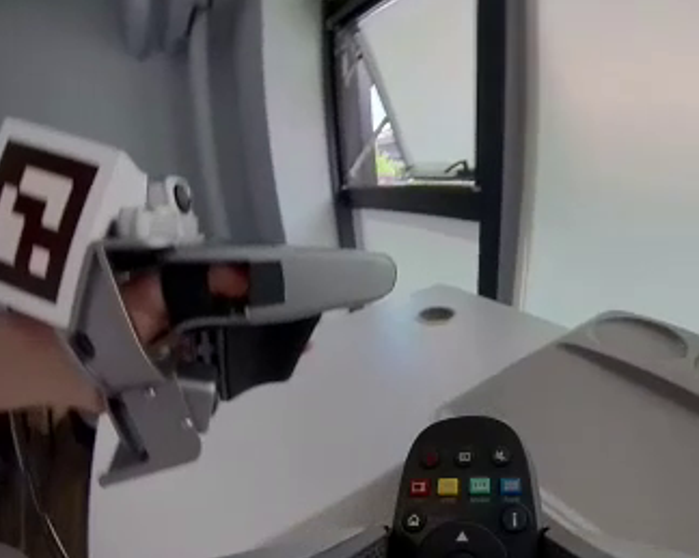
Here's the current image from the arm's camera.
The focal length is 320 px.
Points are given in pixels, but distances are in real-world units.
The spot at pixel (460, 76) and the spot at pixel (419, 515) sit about 120.6 centimetres from each other.
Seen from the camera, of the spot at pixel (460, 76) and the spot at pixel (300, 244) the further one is the spot at pixel (300, 244).
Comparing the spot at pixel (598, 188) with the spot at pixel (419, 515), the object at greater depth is the spot at pixel (598, 188).
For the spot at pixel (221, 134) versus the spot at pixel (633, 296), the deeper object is the spot at pixel (221, 134).
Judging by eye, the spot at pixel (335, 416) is 31.6 centimetres from the camera.
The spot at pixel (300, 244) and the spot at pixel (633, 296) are 130.9 centimetres apart.
